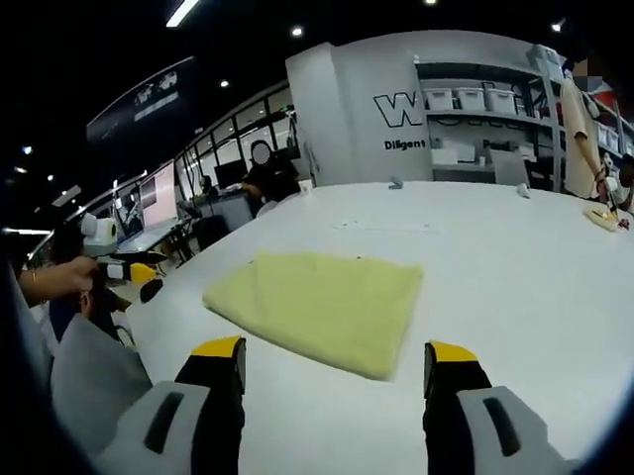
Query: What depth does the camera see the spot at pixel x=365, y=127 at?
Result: Looks like 240.1 cm.
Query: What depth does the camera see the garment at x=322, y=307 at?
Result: Looks like 31.5 cm.
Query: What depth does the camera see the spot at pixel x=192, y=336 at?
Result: Looks like 29.2 cm.
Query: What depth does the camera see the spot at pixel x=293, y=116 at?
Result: Looks like 238.9 cm.
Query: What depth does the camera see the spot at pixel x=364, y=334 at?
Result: Looks like 24.9 cm.
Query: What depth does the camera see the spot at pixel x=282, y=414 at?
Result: Looks like 16.9 cm.
